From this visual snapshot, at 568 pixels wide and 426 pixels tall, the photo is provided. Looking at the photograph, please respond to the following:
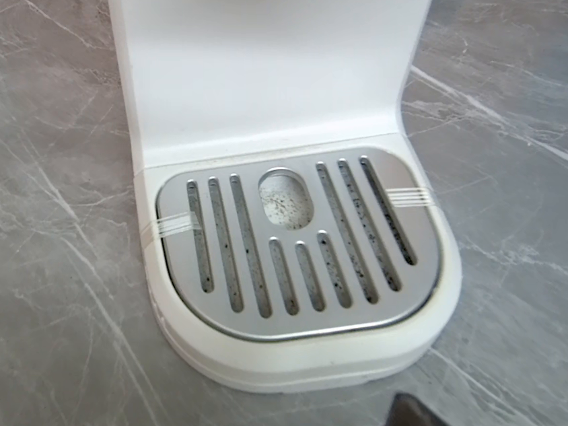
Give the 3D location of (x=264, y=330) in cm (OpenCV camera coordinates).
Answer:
(-0.8, 3.5, 15.5)

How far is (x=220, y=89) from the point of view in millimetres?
170

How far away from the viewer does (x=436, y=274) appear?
0.575ft

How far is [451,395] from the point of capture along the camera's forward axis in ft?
0.587

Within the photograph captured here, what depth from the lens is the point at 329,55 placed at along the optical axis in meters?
0.175

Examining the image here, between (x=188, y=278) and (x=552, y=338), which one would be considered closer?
(x=188, y=278)

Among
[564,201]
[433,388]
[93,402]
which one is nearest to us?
[93,402]

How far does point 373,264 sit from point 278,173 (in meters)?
0.049

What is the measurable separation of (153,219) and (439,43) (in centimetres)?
20.9

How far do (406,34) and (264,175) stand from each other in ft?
0.239

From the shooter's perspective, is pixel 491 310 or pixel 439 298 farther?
pixel 491 310

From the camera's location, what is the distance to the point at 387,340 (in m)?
0.161

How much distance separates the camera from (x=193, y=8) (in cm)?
14.2

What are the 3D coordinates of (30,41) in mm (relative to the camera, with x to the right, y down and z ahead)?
(-165, -105, 260)

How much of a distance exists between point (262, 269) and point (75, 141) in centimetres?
12.4

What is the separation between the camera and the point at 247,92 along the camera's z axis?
6.88 inches

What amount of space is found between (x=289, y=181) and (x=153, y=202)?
56 mm

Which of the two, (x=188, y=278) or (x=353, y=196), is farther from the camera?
(x=353, y=196)

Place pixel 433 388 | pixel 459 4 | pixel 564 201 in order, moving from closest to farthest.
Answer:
pixel 433 388
pixel 564 201
pixel 459 4

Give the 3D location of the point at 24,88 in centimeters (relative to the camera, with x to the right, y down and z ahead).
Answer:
(-15.2, -6.8, 23.6)

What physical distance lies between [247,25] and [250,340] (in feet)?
0.325

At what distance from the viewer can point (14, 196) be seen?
195mm

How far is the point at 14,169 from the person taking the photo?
0.665ft
